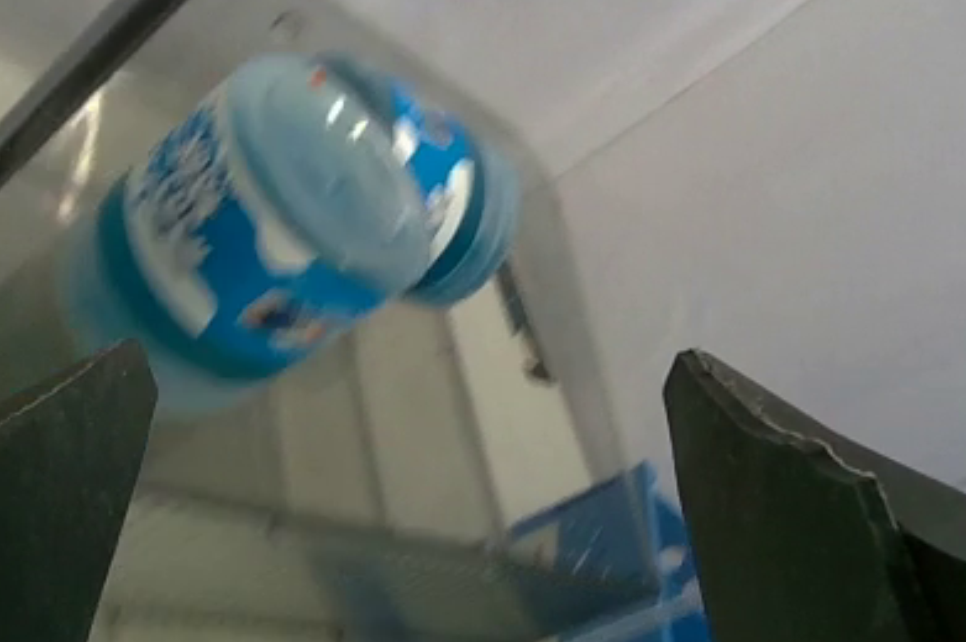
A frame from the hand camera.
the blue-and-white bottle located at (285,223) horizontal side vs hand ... Left.
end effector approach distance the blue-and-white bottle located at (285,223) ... 0.06m.
